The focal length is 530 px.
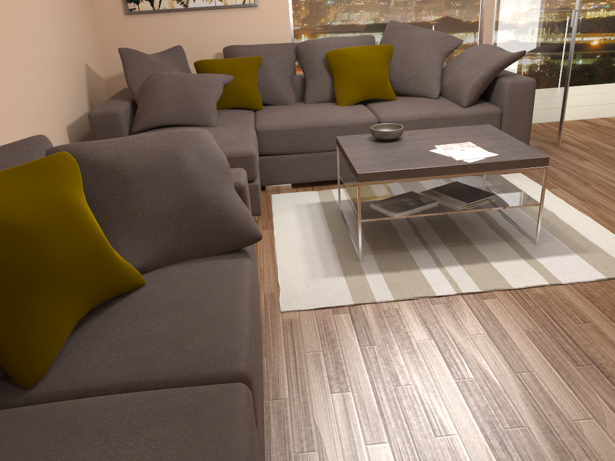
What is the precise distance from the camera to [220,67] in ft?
15.7

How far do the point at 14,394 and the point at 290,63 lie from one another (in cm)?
412

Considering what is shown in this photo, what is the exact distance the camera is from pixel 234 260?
6.88 feet

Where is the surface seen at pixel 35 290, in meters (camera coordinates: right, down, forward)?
(-0.77, 0.17, 1.50)

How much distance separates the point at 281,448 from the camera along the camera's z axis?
1.93 m

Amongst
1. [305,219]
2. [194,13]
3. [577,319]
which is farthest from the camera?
[194,13]

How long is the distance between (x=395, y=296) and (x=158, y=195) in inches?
54.0

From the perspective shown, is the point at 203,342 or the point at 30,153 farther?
the point at 30,153

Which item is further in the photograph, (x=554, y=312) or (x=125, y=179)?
(x=554, y=312)

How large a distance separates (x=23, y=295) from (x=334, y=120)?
3143 millimetres

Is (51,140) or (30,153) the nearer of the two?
(30,153)

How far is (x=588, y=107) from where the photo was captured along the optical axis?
6.56m

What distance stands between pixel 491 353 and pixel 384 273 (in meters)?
0.84

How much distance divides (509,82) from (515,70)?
1306 mm

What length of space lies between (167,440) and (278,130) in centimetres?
326

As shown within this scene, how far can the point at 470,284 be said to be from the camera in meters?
2.88

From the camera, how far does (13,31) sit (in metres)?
3.43

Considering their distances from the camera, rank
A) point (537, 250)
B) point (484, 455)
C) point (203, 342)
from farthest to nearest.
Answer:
point (537, 250) → point (484, 455) → point (203, 342)

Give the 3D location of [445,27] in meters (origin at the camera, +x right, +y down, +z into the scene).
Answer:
(1.42, -2.08, 5.48)

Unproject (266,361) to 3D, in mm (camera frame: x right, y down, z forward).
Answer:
(-182, 588, 2387)

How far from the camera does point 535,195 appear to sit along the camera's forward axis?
400 cm

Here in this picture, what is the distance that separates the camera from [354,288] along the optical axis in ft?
9.55

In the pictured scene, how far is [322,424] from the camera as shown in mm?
2022
